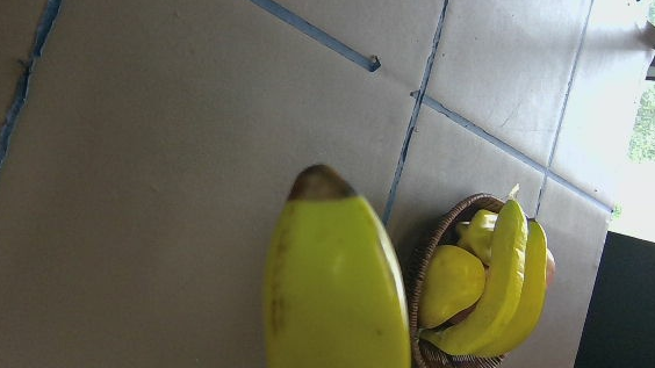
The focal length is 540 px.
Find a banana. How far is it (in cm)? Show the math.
Pixel: (333, 295)
Endpoints: (264, 284), (402, 284)
Size in pixels = 402 − 264 = 138 px
Real size ≈ 3.4 cm
Distance from the camera = focal length × real size ÷ size in pixels = 540 × 3.4 ÷ 138 = 13.3 cm
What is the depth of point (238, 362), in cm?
46.8
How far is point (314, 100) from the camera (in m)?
0.487
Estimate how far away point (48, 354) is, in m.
0.352
